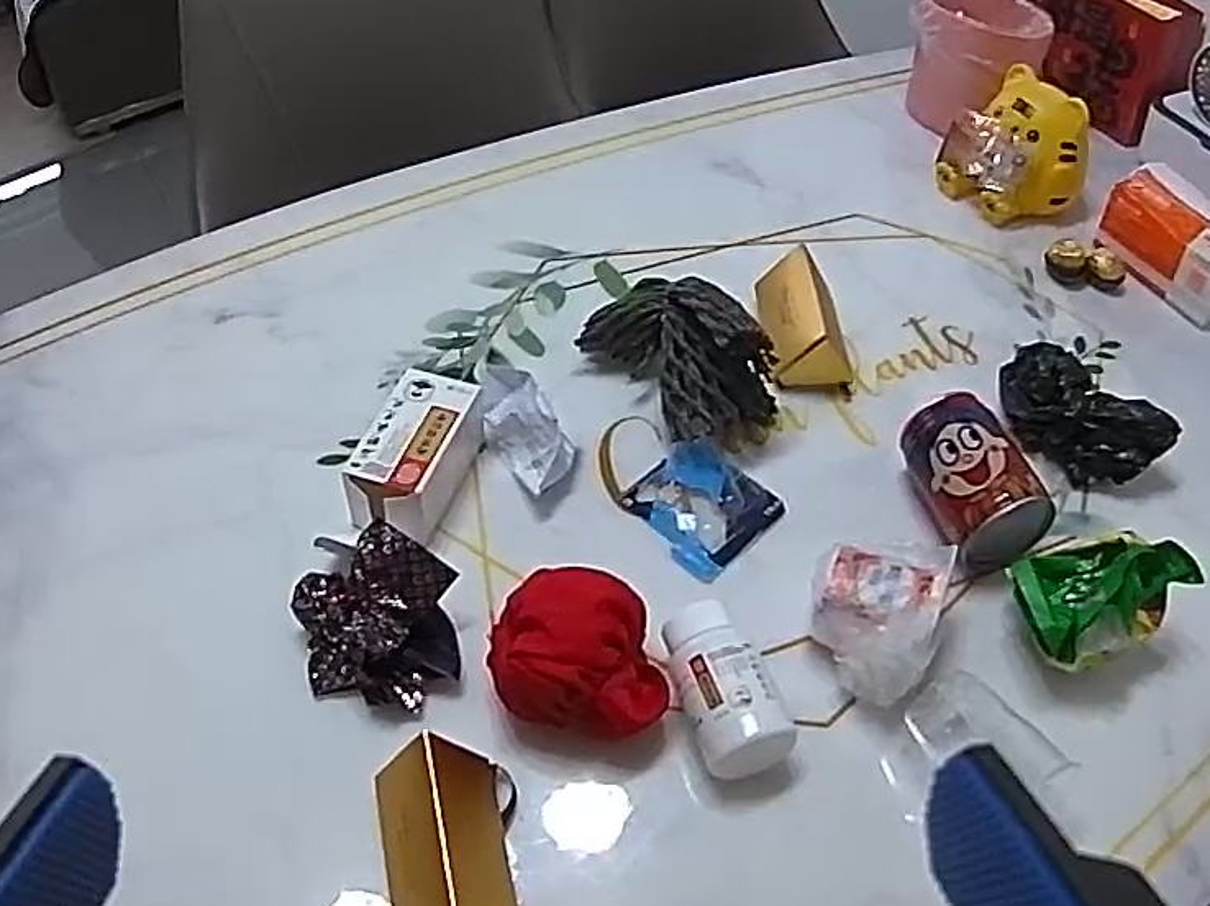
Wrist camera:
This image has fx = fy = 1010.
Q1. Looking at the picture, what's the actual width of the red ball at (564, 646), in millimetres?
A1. 72mm.

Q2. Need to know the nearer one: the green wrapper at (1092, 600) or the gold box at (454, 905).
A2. The gold box.

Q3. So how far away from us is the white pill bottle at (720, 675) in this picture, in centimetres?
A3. 44.9cm.

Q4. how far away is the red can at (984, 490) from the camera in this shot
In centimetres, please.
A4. 50.0cm.

